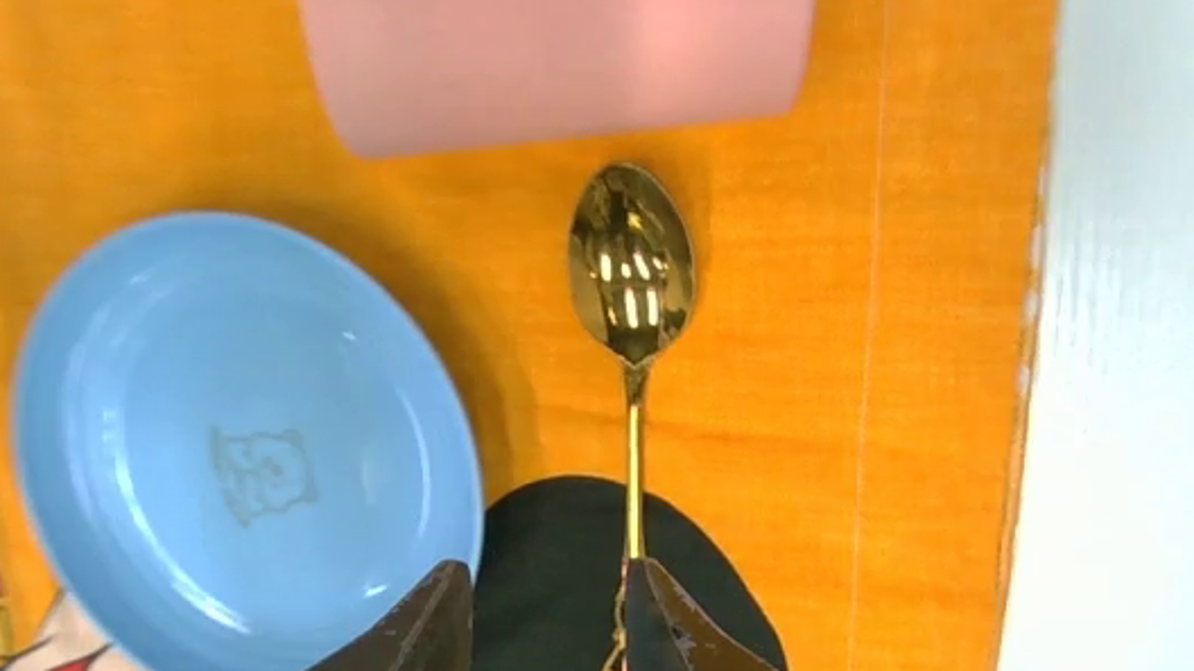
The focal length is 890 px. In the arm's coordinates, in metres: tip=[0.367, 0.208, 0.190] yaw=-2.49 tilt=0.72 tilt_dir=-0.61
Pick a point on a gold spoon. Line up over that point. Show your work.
Gold spoon: at (629, 249)
Going straight down, the gripper lands at: (678, 424)
Gap right in the picture ≈ -0.014 m
Gap up in the picture ≈ 0.058 m
Picture right, in the arm's axes = (cos(yaw), sin(yaw)) = (cos(-2.49), sin(-2.49)) = (-0.795, -0.606)
Picture up, in the arm's axes = (-sin(yaw), cos(yaw)) = (0.606, -0.795)
Move = gap right · picture right + gap up · picture up = -0.014 · (-0.795, -0.606) + 0.058 · (0.606, -0.795) = (0.046, -0.038) m
New position = tip + move = (0.367, 0.208) + (0.046, -0.038) = (0.413, 0.170) m
Length of the move = √(0.046² + (-0.038)²) = 0.060 m
Already lined up (within 0.02 m)? 0.060 ≥ 0.02, so no
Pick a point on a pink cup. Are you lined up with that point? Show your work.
Pink cup: at (464, 23)
Going straight down, the gripper lands at: (678, 424)
Gap right in the picture ≈ -0.050 m
Gap up in the picture ≈ 0.115 m
Picture right, in the arm's axes = (cos(yaw), sin(yaw)) = (cos(-2.49), sin(-2.49)) = (-0.795, -0.606)
Picture up, in the arm's axes = (-sin(yaw), cos(yaw)) = (0.606, -0.795)
Move = gap right · picture right + gap up · picture up = -0.050 · (-0.795, -0.606) + 0.115 · (0.606, -0.795) = (0.109, -0.061) m
New position = tip + move = (0.367, 0.208) + (0.109, -0.061) = (0.476, 0.147) m
Length of the move = √(0.109² + (-0.061)²) = 0.125 m
Lined up (within 0.02 m)? 0.125 ≥ 0.02, so no
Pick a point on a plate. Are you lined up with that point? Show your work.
Plate: at (247, 457)
Going straight down, the gripper lands at: (678, 424)
Gap right in the picture ≈ -0.172 m
Gap up in the picture ≈ -0.022 m
Picture right, in the arm's axes = (cos(yaw), sin(yaw)) = (cos(-2.49), sin(-2.49)) = (-0.795, -0.606)
Picture up, in the arm's axes = (-sin(yaw), cos(yaw)) = (0.606, -0.795)
Move = gap right · picture right + gap up · picture up = -0.172 · (-0.795, -0.606) + (-0.022) · (0.606, -0.795) = (0.123, 0.122) m
New position = tip + move = (0.367, 0.208) + (0.123, 0.122) = (0.490, 0.330) m
Length of the move = √(0.123² + 0.122²) = 0.173 m
Lined up (within 0.02 m)? 0.173 ≥ 0.02, so no
